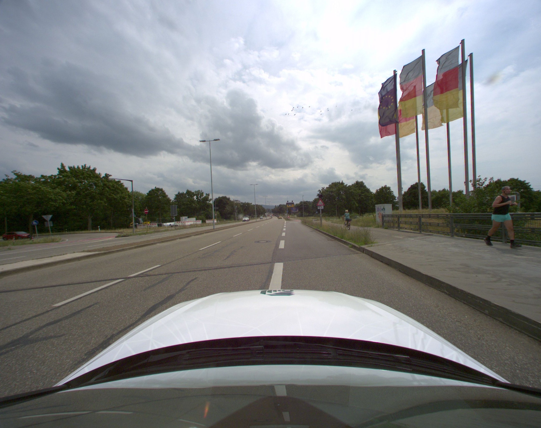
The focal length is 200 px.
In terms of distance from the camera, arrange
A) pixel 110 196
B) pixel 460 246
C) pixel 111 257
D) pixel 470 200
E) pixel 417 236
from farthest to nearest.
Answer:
pixel 110 196, pixel 470 200, pixel 417 236, pixel 111 257, pixel 460 246

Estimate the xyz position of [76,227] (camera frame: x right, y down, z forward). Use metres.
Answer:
(-52.07, 3.81, 53.21)

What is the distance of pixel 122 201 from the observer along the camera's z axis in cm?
4664

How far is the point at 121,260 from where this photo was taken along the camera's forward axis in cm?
741

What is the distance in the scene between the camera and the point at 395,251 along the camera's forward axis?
269 inches

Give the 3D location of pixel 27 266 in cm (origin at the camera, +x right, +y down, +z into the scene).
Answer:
(-732, 158, 601)

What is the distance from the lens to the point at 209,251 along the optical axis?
356 inches

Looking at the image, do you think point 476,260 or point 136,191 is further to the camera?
point 136,191

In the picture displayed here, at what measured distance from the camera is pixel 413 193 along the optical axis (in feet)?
239

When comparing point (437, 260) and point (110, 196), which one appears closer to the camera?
point (437, 260)

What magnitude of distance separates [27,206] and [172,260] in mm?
37037

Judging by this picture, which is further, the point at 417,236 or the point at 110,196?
the point at 110,196

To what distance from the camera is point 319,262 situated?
6568 millimetres

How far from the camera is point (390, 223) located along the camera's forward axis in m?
15.1

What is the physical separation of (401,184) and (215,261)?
27.9 meters

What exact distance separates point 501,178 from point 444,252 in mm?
81616

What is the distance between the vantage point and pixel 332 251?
837 centimetres

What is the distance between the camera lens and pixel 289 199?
6774 centimetres

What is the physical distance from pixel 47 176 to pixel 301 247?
43699mm

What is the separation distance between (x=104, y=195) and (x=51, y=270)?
49669mm

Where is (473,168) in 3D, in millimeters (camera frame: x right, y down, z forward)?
(24266, -5289, 24620)

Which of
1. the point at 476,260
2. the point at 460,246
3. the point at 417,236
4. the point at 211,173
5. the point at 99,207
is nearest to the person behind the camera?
the point at 476,260

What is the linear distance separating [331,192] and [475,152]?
42.0 metres
